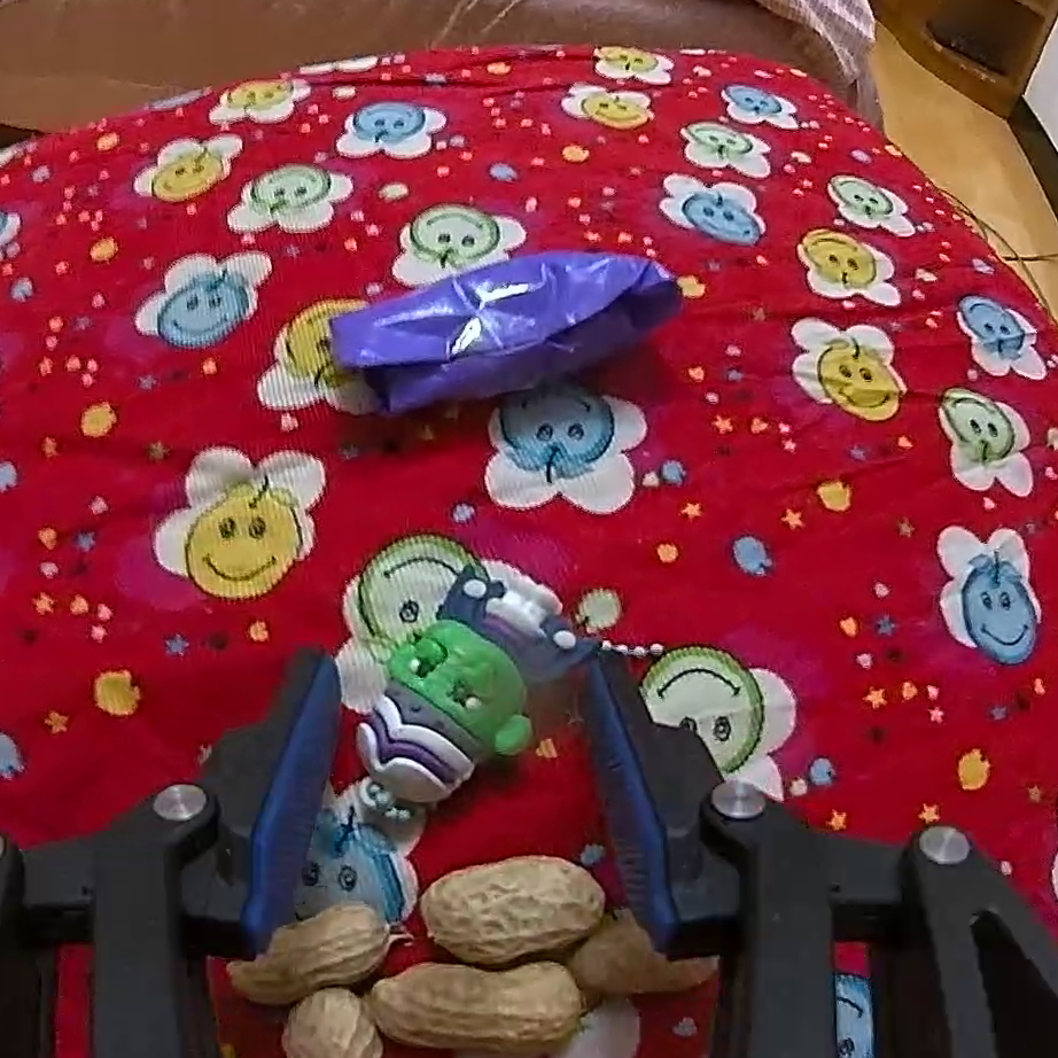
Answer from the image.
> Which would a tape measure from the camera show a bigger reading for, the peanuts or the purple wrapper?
the purple wrapper
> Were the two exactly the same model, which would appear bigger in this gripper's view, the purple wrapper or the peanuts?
the peanuts
